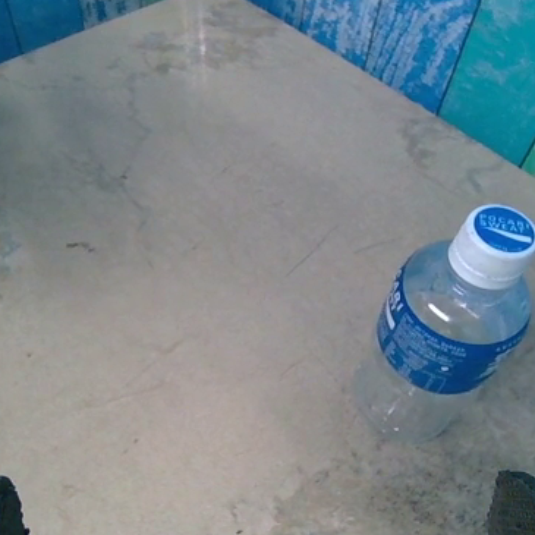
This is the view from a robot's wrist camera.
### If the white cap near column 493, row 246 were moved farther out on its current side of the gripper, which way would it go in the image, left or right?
right

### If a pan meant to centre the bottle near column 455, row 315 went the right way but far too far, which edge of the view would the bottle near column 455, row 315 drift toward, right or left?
left

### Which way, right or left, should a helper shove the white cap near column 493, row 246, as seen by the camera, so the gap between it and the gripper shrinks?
left

